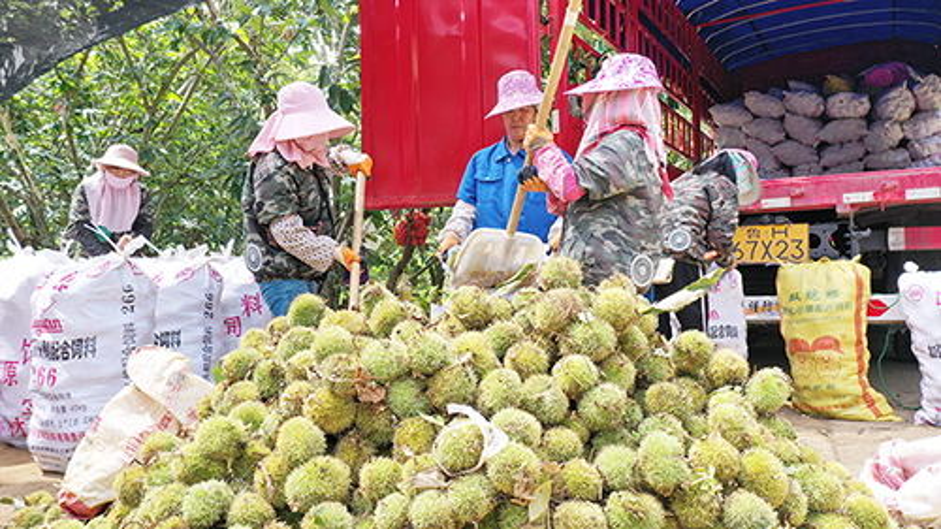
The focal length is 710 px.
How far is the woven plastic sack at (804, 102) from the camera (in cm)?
582.8
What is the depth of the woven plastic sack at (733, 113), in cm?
620.7
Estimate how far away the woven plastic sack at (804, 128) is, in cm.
584.4
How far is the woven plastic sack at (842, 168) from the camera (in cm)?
565.2
